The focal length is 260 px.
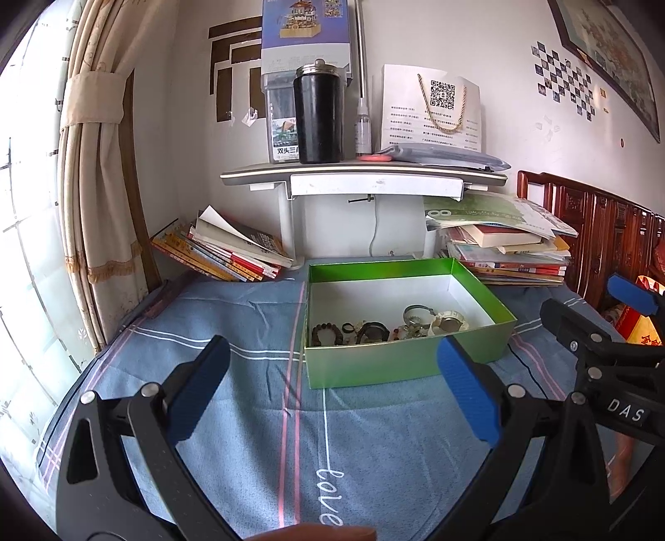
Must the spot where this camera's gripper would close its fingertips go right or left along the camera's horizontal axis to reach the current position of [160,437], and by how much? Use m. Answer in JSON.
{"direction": "left", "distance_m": 0.046}

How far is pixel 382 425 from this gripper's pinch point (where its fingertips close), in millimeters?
184

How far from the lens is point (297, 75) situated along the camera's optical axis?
301mm

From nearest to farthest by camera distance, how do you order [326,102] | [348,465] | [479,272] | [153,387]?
[153,387]
[348,465]
[326,102]
[479,272]

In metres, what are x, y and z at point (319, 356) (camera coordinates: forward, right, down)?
(0.260, -0.013, 0.097)

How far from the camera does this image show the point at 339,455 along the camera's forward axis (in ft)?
0.67

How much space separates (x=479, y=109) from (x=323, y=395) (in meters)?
0.64

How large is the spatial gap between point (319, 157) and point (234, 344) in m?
0.31

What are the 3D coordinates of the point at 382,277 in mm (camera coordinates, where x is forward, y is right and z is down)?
(455, 92, 24)

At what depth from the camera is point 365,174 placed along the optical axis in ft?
1.06

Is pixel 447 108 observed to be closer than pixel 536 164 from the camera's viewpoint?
Yes

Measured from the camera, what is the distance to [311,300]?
0.45m

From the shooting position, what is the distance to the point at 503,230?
39.3 centimetres

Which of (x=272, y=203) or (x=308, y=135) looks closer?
(x=308, y=135)

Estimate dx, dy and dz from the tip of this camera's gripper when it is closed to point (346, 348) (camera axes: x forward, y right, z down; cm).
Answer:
(12.7, 1.6, 5.2)

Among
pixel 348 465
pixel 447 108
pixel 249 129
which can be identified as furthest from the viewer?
pixel 249 129

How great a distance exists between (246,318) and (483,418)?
0.41m

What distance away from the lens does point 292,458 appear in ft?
0.66

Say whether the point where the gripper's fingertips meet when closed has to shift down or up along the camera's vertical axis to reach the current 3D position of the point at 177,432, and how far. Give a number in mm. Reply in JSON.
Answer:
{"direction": "down", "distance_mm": 19}

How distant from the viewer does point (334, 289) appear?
1.497 feet

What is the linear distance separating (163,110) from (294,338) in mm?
640

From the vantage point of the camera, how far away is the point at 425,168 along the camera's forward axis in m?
0.32

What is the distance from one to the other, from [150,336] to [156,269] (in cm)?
18.4

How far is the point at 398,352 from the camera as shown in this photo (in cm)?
26.6

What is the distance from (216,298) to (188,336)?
115 mm

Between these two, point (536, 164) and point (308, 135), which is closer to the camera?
point (308, 135)

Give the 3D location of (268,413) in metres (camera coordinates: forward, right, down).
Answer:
(0.253, -0.074, 0.172)
